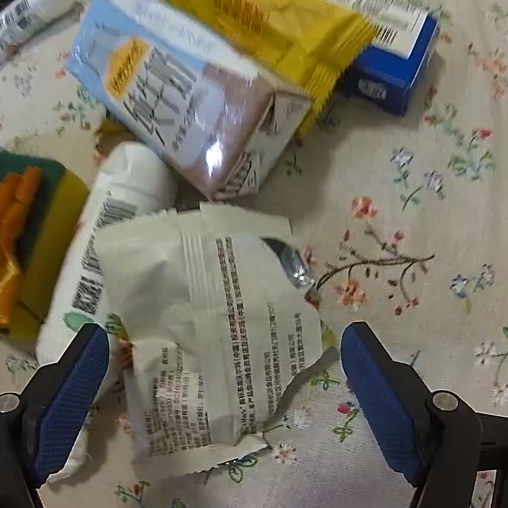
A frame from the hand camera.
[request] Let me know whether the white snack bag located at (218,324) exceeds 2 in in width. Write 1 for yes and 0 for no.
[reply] 1
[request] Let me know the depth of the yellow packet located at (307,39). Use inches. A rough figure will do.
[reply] 5 in
